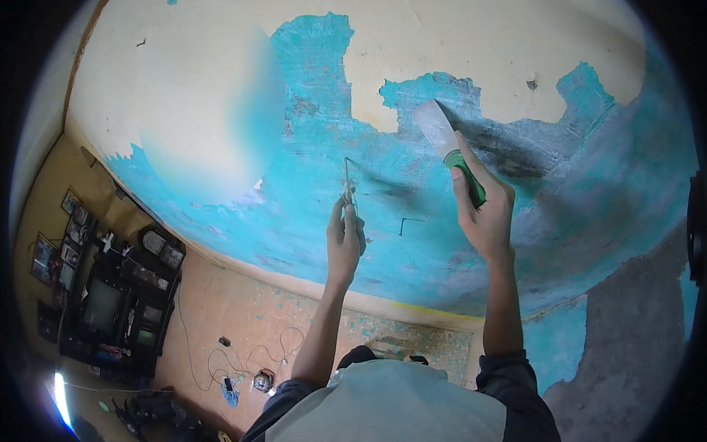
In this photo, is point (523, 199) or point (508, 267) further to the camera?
point (523, 199)

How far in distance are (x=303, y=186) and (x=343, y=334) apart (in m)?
1.760

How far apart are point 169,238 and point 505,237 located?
3460mm

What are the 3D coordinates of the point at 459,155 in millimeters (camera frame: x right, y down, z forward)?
(135, -85, 263)

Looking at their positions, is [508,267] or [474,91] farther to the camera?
[508,267]

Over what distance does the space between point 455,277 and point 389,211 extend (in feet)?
1.431

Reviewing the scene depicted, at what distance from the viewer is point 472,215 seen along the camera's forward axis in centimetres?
25.4

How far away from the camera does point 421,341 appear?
1.839 metres

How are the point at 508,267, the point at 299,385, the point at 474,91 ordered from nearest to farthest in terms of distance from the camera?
1. the point at 474,91
2. the point at 508,267
3. the point at 299,385

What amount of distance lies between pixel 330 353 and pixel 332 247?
206 millimetres

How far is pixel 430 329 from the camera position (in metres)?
1.915

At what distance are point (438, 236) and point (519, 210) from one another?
0.230m

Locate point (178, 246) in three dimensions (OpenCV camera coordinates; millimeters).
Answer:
(-2302, 309, 2330)

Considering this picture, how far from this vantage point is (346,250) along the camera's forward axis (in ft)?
1.201

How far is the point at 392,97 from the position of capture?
0.277 m

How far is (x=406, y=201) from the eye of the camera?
1.561 feet

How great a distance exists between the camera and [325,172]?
464 mm

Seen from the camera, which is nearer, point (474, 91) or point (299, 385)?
point (474, 91)

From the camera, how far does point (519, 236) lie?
0.435 m

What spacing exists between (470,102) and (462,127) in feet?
0.144

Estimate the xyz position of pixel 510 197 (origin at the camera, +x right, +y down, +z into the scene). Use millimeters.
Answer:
(196, -32, 235)

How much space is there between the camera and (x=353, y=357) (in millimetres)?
850

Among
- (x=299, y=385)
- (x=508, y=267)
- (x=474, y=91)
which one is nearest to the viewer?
(x=474, y=91)
